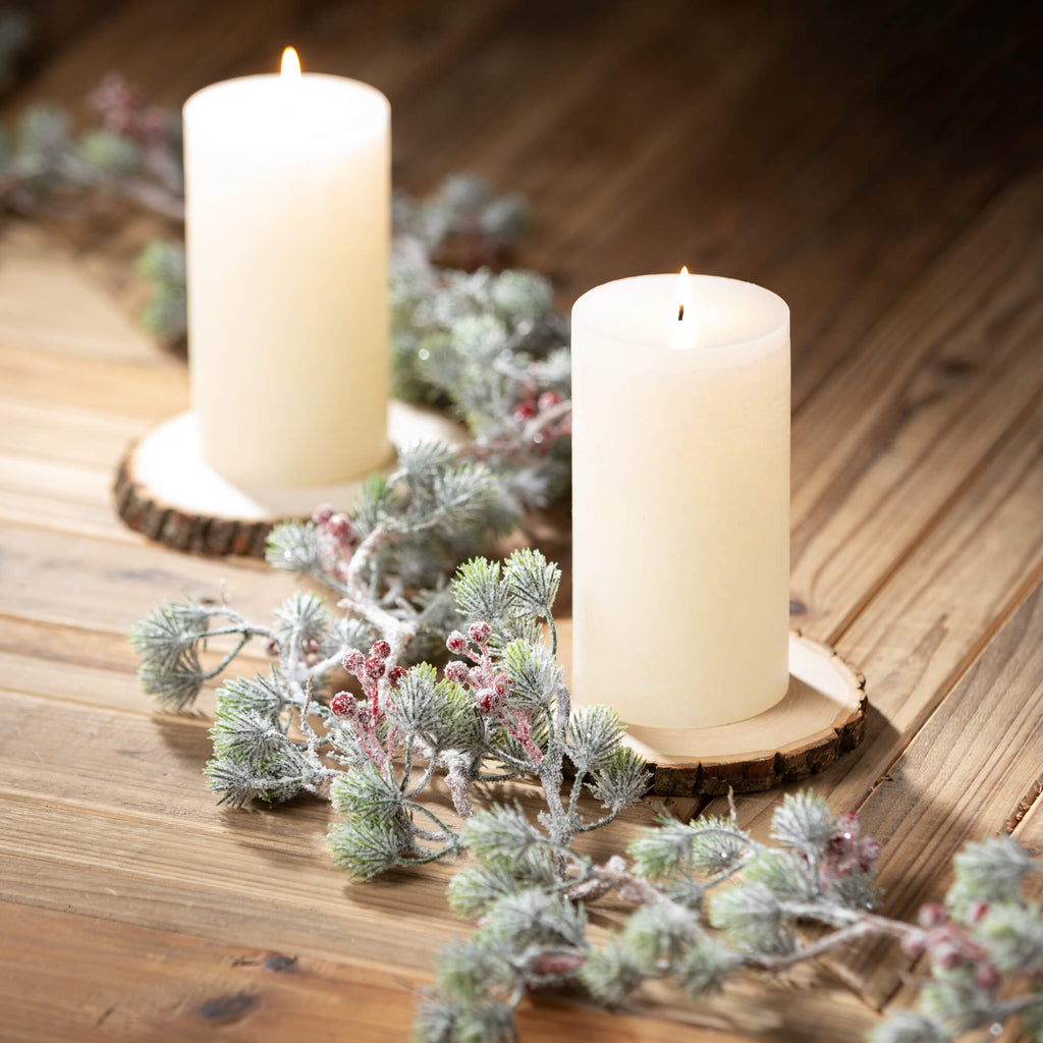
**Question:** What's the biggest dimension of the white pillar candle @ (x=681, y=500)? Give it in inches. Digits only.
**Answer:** 5.8

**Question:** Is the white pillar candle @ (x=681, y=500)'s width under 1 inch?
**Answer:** no

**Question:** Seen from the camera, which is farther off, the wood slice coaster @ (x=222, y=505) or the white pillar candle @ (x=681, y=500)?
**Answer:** wood slice coaster

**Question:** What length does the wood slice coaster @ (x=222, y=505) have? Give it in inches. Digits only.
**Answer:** 5.8

